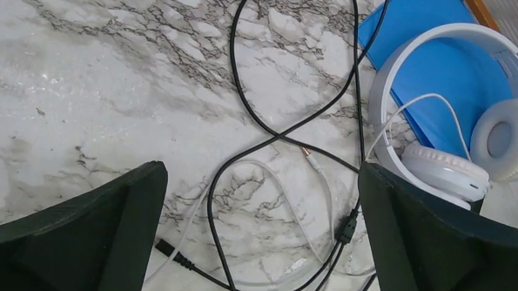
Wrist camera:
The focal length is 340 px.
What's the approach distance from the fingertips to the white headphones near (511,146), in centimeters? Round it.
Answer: 13 centimeters.
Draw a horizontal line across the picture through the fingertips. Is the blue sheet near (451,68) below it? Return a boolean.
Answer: False.
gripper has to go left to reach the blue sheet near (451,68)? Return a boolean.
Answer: false
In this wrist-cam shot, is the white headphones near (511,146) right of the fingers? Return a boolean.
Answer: true
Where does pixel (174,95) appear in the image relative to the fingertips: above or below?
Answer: Above.
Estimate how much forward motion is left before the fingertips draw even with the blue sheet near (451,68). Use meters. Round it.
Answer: 0.23 meters.
